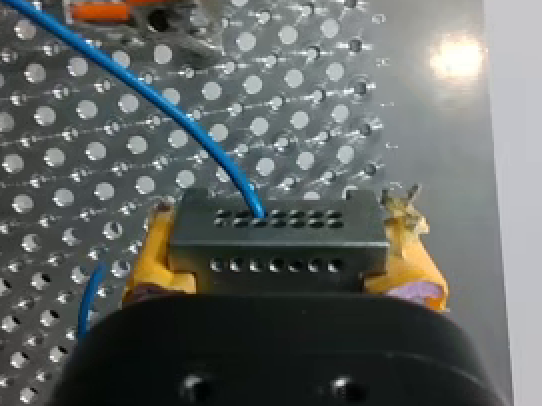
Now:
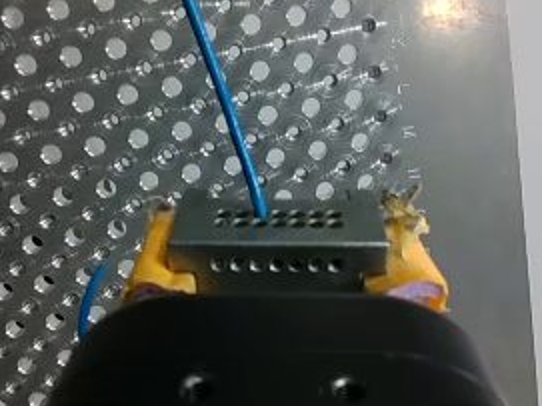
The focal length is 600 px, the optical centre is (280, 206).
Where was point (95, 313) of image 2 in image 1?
hidden
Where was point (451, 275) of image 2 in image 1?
hidden
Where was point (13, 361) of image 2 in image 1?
out of view
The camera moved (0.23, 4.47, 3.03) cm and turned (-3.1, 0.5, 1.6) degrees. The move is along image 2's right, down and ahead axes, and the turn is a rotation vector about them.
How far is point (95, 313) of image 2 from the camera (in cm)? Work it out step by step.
In image 1: hidden, so can't triangulate
Depth ≈ 29.8 cm
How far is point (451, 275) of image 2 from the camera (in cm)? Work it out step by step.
In image 1: hidden, so can't triangulate
Depth ≈ 33.1 cm
